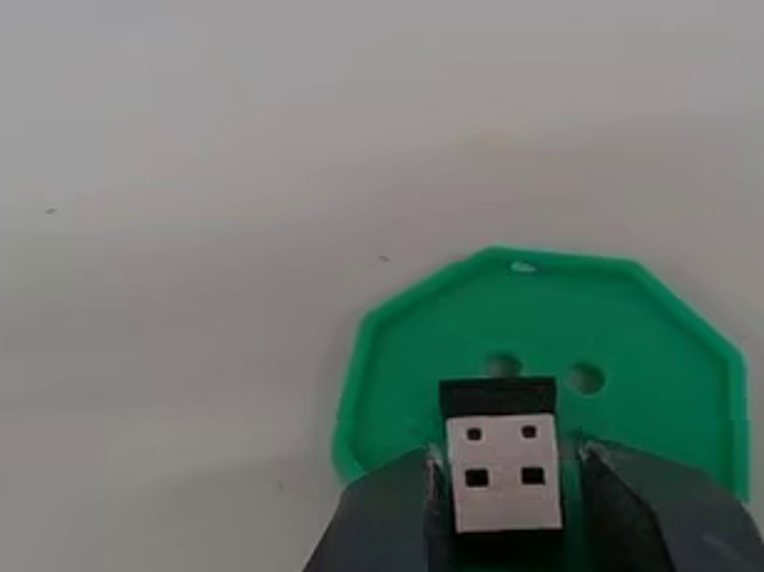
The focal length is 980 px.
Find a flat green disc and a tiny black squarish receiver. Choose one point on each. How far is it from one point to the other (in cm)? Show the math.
Flat green disc: pixel (541, 356), depth ≈ 11.9 cm
Tiny black squarish receiver: pixel (506, 476), depth ≈ 10.1 cm
Offset in the image plane ≈ 1.4 cm
Depth offset = 11.9 - 10.1 = 1.8 cm
Distance = √(offset in the image plane² + depth offset²) = √(1.4² + 1.8²) = 2.3 cm
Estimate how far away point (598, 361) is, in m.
0.119
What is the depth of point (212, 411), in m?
0.126
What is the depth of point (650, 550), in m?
0.075
